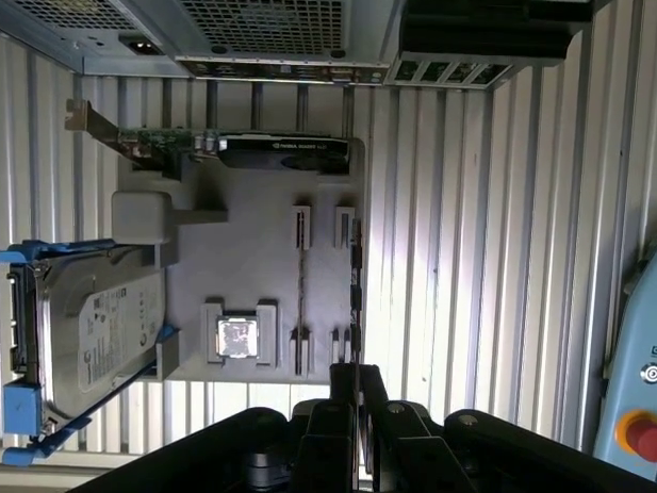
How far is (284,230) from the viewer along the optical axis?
361mm

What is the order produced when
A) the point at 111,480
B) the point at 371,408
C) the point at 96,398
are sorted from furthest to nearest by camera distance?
the point at 96,398 > the point at 371,408 > the point at 111,480

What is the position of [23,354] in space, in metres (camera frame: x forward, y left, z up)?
(0.223, 0.164, -0.058)

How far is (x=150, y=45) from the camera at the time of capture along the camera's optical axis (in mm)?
318

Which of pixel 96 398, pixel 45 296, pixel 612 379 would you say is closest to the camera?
pixel 45 296

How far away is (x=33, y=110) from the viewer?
14.15 inches

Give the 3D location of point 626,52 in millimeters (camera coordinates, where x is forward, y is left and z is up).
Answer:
(352, -251, 163)

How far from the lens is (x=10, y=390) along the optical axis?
218mm

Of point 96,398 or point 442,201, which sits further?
point 442,201

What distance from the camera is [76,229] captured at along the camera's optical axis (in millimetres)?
368

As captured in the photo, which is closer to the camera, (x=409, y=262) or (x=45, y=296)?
(x=45, y=296)

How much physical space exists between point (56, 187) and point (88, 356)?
0.606 ft

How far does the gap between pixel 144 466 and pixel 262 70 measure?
0.997 ft

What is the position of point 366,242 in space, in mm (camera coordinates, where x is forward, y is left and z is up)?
(365, -33, 4)

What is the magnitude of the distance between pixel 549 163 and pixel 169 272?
0.34 m

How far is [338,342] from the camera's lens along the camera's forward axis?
36.8 cm

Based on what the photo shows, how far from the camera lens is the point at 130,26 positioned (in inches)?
11.26

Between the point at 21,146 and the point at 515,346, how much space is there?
1.545 feet

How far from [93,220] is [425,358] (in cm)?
31.9

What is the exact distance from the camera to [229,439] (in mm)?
99

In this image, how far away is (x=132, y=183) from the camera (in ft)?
1.18

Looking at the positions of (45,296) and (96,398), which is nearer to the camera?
(45,296)

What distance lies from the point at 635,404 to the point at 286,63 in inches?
15.14
